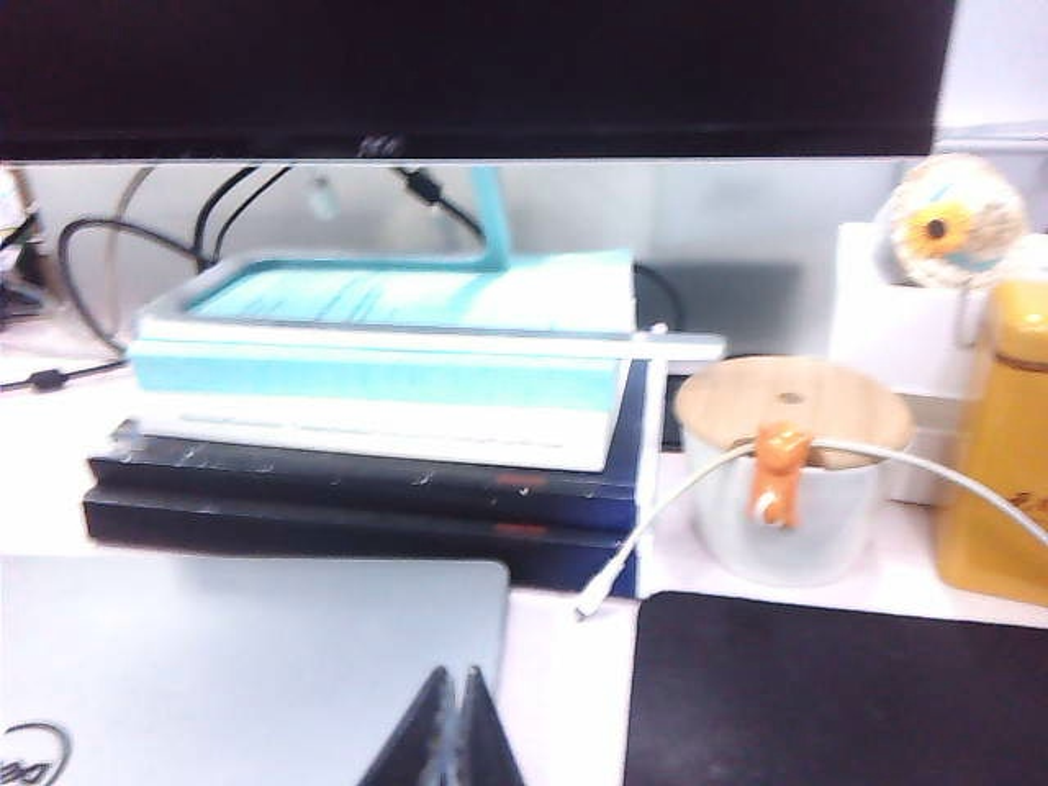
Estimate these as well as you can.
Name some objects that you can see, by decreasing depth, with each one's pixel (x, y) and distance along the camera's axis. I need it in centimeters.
black cable: [48, 379]; 56.2 cm
black cable: [678, 311]; 56.2 cm
black cable: [420, 182]; 47.8 cm
black monitor: [81, 79]; 38.6 cm
white box: [916, 341]; 36.6 cm
dark blue book: [562, 559]; 34.7 cm
sunflower ball ornament: [953, 221]; 34.6 cm
yellow container: [1004, 434]; 31.1 cm
silver laptop: [126, 668]; 29.6 cm
black mouse pad: [726, 691]; 29.6 cm

